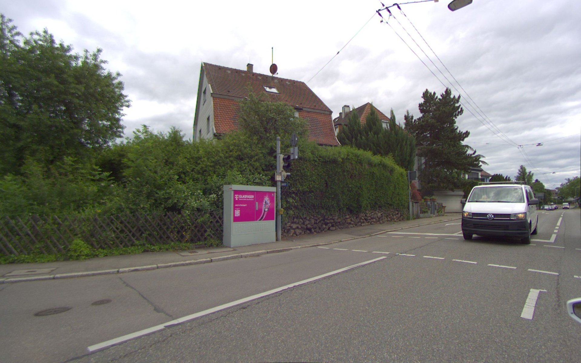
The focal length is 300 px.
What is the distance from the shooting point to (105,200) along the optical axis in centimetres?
859

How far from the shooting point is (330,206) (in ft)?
46.3

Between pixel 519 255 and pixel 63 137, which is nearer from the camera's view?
pixel 519 255

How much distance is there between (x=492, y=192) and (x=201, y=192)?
10791 millimetres

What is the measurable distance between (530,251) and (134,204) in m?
10.8

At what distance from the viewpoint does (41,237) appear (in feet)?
24.4

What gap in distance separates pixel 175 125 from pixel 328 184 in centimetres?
711

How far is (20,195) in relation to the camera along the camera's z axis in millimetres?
7931

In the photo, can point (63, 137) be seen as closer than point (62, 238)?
No

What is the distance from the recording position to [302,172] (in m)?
12.4

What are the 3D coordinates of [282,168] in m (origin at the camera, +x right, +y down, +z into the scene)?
(-0.38, -0.57, 11.33)

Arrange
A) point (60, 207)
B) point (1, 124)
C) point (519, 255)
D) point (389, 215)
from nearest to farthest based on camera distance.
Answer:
point (519, 255), point (60, 207), point (1, 124), point (389, 215)

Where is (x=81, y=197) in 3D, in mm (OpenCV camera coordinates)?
(-6443, 412, 9083)

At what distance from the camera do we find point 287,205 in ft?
39.6

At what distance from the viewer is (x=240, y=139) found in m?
11.5

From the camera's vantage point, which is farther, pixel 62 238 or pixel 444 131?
pixel 444 131

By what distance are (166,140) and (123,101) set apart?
219 cm

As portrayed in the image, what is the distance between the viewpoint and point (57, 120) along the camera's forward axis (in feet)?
33.7

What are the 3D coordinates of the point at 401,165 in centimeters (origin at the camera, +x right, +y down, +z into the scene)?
(828, -138, 2275)

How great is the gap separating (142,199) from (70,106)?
496 cm

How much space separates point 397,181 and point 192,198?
1367 cm

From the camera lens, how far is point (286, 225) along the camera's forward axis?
39.4 feet

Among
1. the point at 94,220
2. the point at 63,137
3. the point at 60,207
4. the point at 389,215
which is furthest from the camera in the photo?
the point at 389,215
